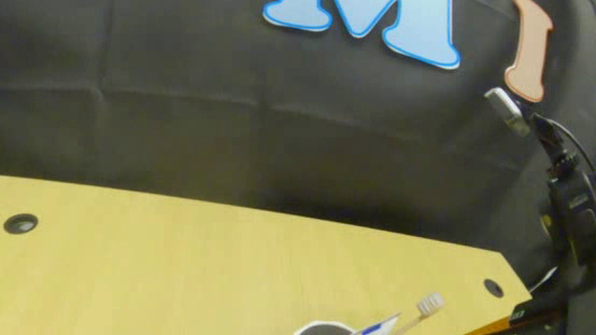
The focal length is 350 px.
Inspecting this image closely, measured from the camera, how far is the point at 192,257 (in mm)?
461

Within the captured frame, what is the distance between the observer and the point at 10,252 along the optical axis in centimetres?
33.9

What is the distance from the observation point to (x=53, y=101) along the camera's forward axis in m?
0.576

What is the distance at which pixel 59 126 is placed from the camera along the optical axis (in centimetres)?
59.7

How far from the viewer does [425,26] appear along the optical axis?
60.9 cm

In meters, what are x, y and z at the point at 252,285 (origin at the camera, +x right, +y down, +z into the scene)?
(-0.059, 0.187, 0.448)

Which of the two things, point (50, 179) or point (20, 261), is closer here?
point (20, 261)

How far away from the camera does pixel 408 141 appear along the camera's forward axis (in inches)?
28.63

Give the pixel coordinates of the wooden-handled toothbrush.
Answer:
[400,323]

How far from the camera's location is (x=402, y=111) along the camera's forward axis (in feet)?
2.300

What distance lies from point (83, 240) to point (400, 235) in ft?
2.050

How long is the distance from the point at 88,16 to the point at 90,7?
2.5 cm

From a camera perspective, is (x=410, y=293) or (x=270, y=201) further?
(x=270, y=201)

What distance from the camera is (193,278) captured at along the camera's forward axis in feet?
1.390

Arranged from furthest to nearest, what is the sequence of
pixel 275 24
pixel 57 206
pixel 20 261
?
pixel 275 24, pixel 57 206, pixel 20 261

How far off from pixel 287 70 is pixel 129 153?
37.8 cm

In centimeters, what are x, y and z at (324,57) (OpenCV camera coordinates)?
(6.6, -24.4, 64.6)

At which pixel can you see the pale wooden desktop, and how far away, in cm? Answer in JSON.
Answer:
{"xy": [95, 285], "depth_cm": 34.9}

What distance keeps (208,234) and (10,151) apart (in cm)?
54.6
